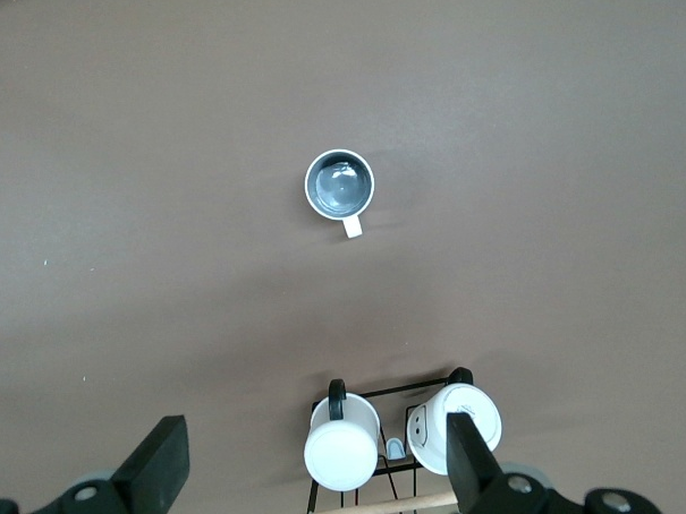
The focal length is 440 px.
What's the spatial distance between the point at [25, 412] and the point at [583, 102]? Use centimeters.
94.0 cm
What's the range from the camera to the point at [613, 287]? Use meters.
0.613 m
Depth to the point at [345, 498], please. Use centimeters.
64.0 cm
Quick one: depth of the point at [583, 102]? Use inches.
22.8 in
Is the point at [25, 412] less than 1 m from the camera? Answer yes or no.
Yes
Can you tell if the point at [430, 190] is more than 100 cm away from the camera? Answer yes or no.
No
